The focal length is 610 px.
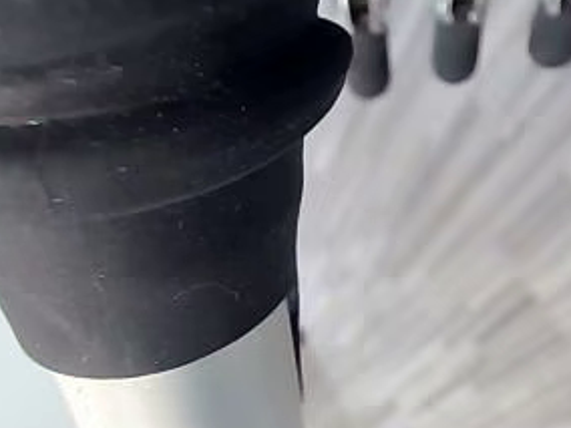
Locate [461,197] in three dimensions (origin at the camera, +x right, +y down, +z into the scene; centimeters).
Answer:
(28.2, -2.4, 95.0)

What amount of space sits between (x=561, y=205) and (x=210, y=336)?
0.788 m

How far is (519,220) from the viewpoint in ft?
2.794

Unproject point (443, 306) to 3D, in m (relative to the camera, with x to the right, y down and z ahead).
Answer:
(0.294, 0.173, 1.124)

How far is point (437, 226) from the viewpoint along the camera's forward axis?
1040 millimetres

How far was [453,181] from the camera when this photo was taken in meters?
0.954

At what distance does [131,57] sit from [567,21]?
0.153 m

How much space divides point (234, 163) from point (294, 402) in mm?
43

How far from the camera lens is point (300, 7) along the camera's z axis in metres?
0.063

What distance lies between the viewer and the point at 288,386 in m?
0.088

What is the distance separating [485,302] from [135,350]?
100.4 centimetres

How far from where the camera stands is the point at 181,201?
0.063 m

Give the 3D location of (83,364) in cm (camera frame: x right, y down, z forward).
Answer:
(-2.1, 1.6, 7.5)

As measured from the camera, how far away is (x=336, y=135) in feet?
4.021

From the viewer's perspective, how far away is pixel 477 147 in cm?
87.2

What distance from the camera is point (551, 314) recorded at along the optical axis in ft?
2.866

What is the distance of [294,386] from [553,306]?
87.4 centimetres

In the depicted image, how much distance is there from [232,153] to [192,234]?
1.1cm
